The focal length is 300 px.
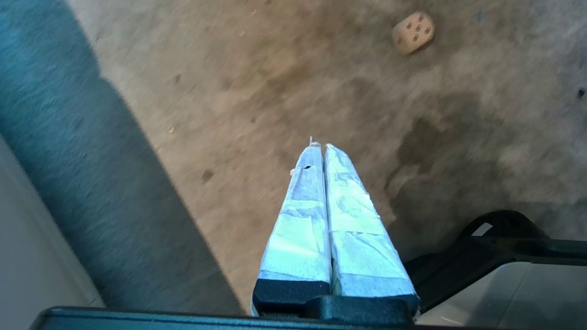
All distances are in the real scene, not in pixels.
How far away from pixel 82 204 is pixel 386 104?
633 mm

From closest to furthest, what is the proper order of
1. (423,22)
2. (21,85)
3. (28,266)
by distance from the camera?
(28,266)
(423,22)
(21,85)

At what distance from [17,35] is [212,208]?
0.49 metres

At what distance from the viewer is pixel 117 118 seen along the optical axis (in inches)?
22.54

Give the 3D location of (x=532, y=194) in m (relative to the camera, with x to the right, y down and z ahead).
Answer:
(0.455, 0.045, 0.564)

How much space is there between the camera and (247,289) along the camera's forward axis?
61.5 centimetres

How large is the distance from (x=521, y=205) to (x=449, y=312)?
303 mm

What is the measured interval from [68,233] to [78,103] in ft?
0.88

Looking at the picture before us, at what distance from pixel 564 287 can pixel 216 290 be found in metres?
0.57

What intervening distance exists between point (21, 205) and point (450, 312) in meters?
0.62

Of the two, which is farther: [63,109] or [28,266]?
[63,109]

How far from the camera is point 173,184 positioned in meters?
0.59

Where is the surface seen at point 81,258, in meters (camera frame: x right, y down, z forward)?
(-0.446, 0.184, 0.618)

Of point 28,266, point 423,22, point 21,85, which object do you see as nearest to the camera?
point 28,266

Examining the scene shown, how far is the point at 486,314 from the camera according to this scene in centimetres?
40.3

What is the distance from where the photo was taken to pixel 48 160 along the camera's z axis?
0.59m

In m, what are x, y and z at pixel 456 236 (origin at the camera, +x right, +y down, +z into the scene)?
(0.319, 0.129, 0.581)

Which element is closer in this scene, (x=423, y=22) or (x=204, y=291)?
(x=423, y=22)

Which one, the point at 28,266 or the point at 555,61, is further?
the point at 555,61

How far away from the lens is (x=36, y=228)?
42.6 centimetres

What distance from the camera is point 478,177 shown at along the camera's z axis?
56.4 centimetres

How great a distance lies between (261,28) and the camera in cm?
53.8

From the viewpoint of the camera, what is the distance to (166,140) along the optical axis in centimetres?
57.6
